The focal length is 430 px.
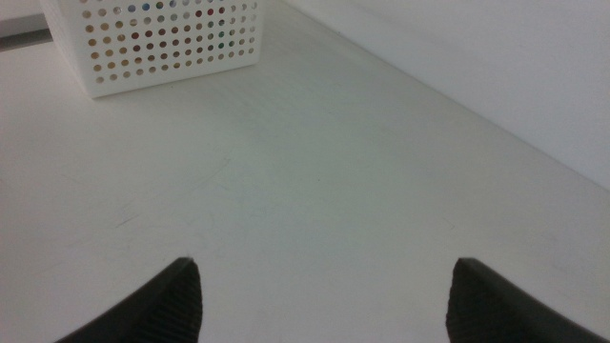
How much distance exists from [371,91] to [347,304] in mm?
359

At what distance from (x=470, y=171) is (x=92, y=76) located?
1.493ft

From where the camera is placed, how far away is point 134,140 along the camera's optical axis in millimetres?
488

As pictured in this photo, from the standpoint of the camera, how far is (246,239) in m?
0.407

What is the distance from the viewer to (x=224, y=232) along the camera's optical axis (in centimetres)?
41.0

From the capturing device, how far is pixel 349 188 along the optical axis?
0.478 meters

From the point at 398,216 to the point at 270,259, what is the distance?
148 mm

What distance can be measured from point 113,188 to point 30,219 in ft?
0.248

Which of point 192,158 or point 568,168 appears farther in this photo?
point 568,168

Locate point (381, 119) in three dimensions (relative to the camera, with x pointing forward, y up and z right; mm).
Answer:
(586, 71, 105)

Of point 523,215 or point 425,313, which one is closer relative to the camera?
point 425,313

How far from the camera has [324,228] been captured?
43.0cm

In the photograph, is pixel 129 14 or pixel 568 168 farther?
pixel 568 168

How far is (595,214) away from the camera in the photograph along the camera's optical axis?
1.630 ft

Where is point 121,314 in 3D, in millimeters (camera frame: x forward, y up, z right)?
(84, -28, -36)

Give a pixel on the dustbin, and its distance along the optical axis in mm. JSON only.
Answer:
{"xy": [162, 38], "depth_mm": 519}

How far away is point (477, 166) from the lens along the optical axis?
0.537 m

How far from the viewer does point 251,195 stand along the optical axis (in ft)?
1.476

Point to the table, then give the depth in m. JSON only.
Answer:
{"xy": [314, 171], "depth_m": 0.490}
